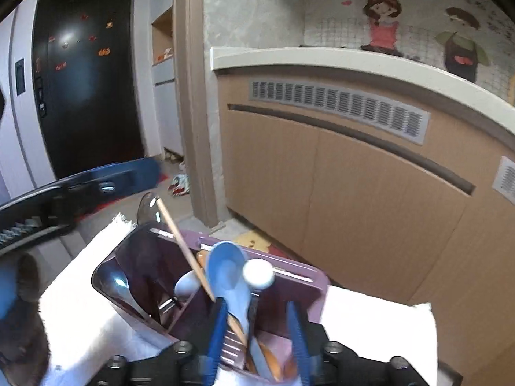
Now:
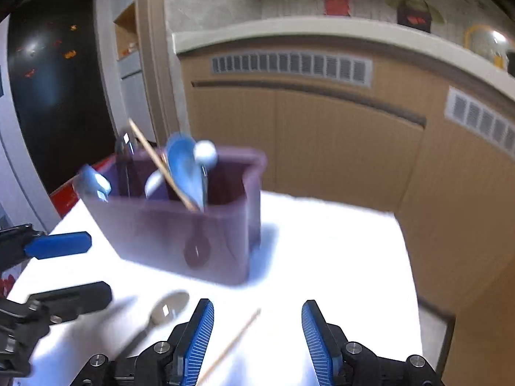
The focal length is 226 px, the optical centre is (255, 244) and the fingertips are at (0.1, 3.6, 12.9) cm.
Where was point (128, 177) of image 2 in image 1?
[155, 258]
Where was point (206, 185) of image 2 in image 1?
[255, 308]
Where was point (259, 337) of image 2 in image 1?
out of view
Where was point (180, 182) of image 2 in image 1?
[221, 296]
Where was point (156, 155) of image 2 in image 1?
[190, 249]
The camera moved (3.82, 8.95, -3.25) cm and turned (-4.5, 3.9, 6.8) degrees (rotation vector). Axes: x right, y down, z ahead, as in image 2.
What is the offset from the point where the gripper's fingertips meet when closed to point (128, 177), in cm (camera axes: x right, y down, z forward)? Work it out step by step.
Match in image 1: (155, 258)
Lens distortion: too large to triangulate
Depth by eye ≈ 23.2 cm
Right of the camera ≈ -15.3 cm
Down from the camera ≈ -8.1 cm
From the fingertips = (right, down, depth) - fingertips = (-15.3, -8.1, 23.2) - (0.1, 3.6, 12.9) = (-15.4, -11.7, 10.3) cm
Between the fingers? no
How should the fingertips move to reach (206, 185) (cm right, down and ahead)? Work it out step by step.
Match in image 1: (255, 308)
Lens distortion: small
Without the rotation = (255, 308) rotated by (4.5, -3.9, -6.8) degrees = (246, 290)
Disparity in y = 290 - 185 = 105 px
Pixels from centre = 290 - 244 = 46 px
Depth = (focal length * move down - pixels from centre * move ahead) / disparity = (226 * 8.95 - 46 * (-3.25)) / 105 = (2022.7 - (-149.5)) / 105 = 2172.2 / 105 = 20.7 cm
Right of the camera ≈ -4.7 cm
Down from the camera ≈ -5.7 cm
From the fingertips = (right, down, depth) - fingertips = (-4.7, -5.7, 20.7) - (0.1, 3.6, 12.9) = (-4.8, -9.3, 7.8) cm
Between the fingers? no
